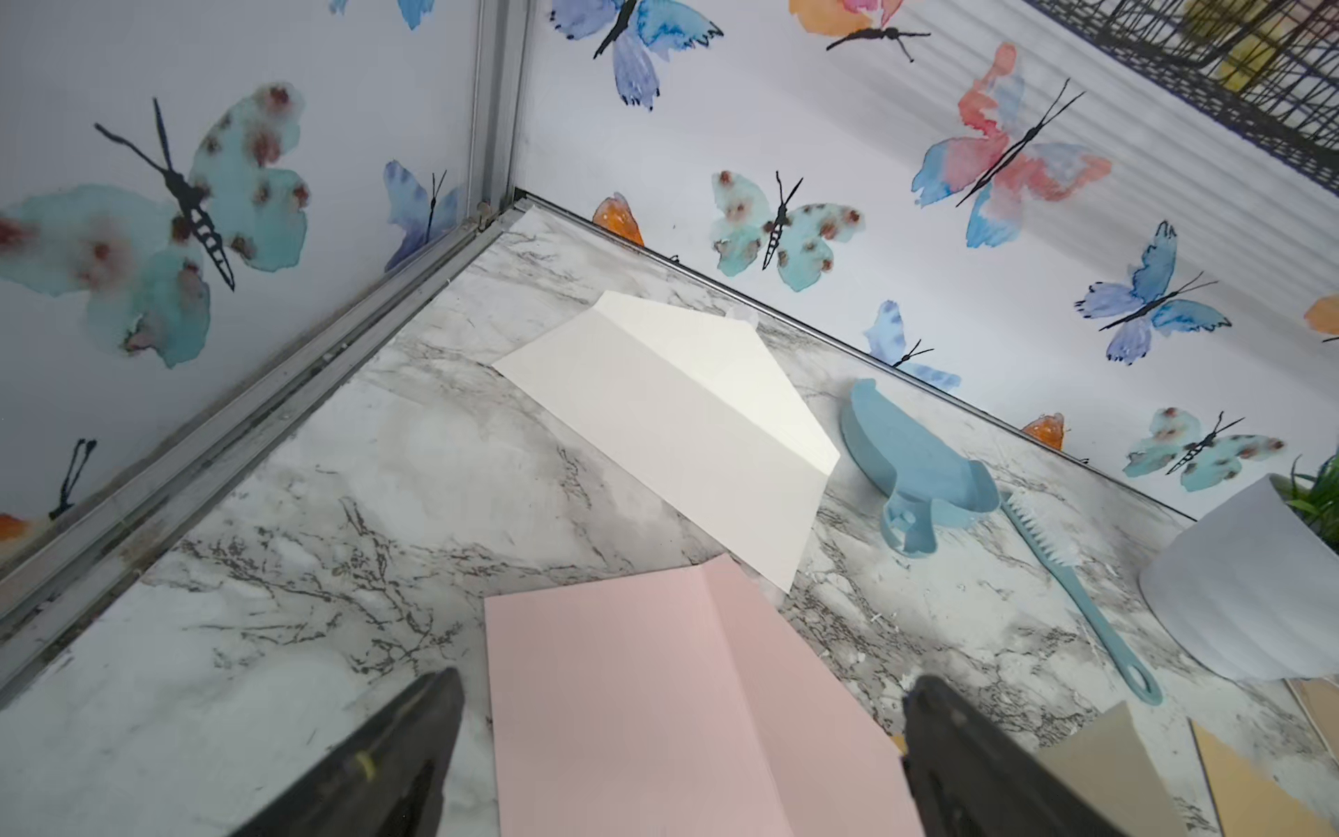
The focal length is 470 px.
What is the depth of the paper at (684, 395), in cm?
34.1
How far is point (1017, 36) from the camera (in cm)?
35.8
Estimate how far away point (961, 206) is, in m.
0.434
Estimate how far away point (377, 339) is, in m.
0.278
